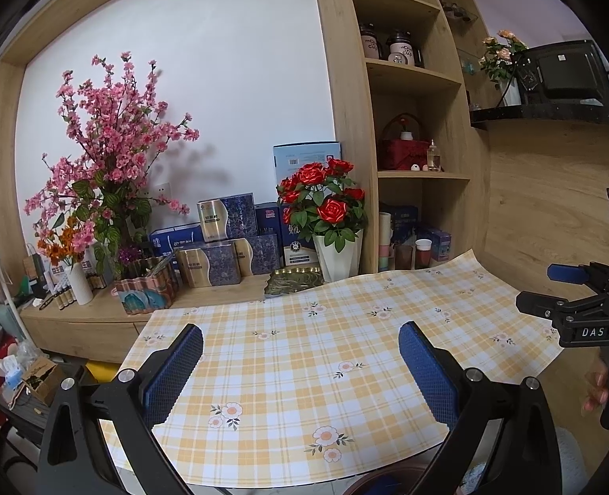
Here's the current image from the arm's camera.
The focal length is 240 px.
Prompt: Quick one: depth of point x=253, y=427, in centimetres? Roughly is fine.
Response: About 32 centimetres from the camera.

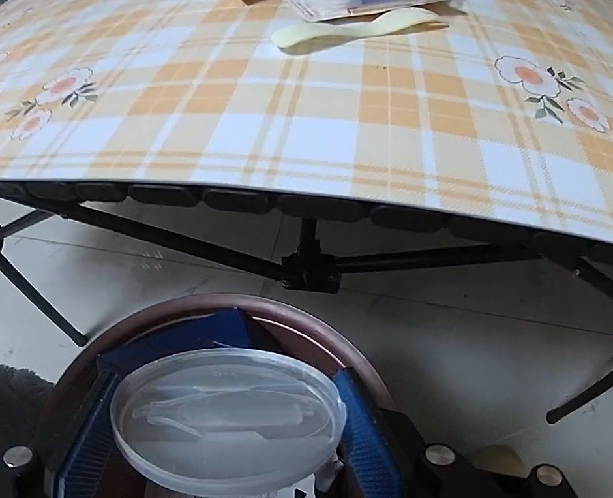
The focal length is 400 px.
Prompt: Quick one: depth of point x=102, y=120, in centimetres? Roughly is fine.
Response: About 17 centimetres from the camera.

